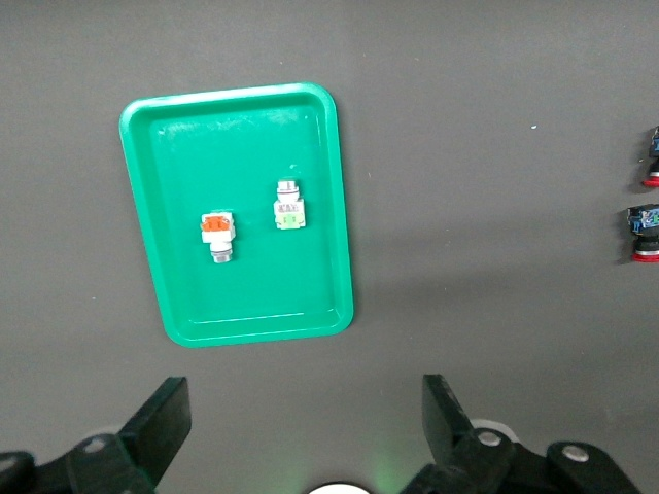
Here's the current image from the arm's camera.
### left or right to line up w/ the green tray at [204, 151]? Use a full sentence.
Aligning the TCP with the green tray at [204, 151] requires a shift to the left.

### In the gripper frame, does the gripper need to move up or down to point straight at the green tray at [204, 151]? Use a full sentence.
In the gripper frame, the vertical direction toward the green tray at [204, 151] is up.

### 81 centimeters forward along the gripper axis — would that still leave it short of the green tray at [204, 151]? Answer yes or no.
no

